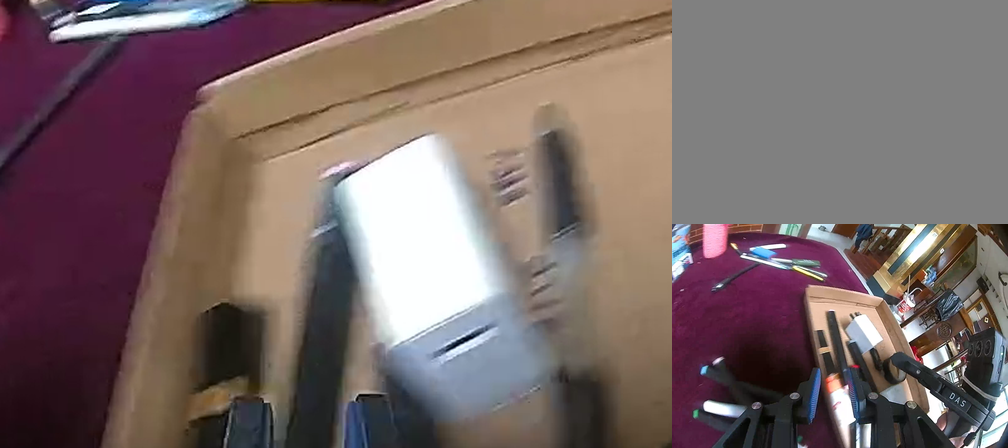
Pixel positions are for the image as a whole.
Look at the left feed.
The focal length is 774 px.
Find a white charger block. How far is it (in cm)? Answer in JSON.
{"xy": [433, 257], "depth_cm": 17.2}
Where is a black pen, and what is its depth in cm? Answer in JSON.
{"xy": [570, 284], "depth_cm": 20.0}
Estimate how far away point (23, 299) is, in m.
0.328
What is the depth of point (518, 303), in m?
0.165
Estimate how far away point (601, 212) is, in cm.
20.7
